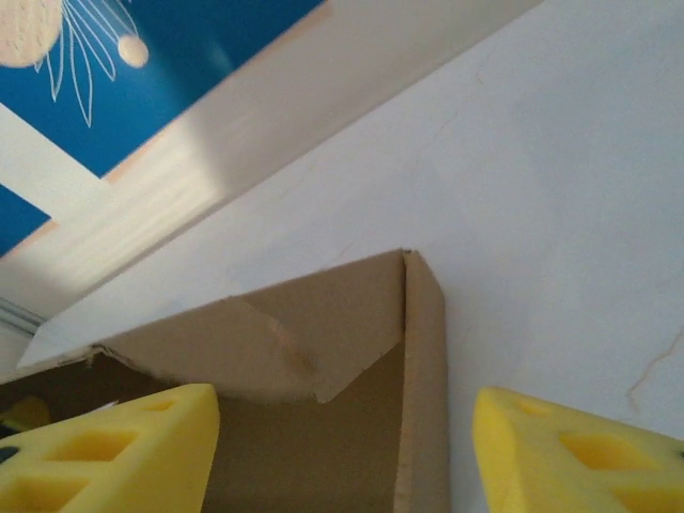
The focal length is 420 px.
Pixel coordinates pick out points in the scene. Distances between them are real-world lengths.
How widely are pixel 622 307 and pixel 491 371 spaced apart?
0.078 meters

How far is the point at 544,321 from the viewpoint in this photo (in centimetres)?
24.3

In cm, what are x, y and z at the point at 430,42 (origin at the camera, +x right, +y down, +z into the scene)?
(11.0, -26.1, 50.8)

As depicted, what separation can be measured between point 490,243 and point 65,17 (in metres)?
0.524

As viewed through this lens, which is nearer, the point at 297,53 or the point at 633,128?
the point at 633,128

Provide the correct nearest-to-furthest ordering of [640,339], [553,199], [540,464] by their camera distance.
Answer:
[540,464]
[640,339]
[553,199]

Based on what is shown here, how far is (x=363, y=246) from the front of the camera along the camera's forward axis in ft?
1.243

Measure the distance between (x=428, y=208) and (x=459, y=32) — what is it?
27.7cm

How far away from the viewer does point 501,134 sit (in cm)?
36.2

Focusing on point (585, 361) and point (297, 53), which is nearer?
point (585, 361)

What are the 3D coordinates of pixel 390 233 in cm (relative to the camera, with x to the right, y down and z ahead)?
(4.4, -2.0, 36.8)

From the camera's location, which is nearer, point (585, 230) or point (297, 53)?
point (585, 230)

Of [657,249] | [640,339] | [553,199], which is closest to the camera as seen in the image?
[640,339]

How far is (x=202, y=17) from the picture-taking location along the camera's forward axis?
480 millimetres

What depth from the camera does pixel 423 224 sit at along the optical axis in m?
0.351

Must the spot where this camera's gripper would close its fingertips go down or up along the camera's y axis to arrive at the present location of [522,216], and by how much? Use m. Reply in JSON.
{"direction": "up", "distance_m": 0.062}

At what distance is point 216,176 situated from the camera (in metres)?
0.627

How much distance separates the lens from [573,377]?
217mm

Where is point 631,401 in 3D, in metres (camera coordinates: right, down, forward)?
(0.137, 0.068, 0.196)

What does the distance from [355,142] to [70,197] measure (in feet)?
1.496

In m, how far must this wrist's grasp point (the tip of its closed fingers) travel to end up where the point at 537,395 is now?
0.169

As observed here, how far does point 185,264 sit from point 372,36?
0.380 m

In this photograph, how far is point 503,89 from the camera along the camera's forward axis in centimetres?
39.8

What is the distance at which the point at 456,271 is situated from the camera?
0.988 feet

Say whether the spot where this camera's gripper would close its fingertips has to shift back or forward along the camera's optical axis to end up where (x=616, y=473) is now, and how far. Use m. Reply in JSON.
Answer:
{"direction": "back", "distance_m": 0.035}

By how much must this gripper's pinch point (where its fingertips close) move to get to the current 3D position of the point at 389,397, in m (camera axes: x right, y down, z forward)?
(0.030, 0.056, 0.173)

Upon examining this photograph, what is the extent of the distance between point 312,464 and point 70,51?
53.8 centimetres
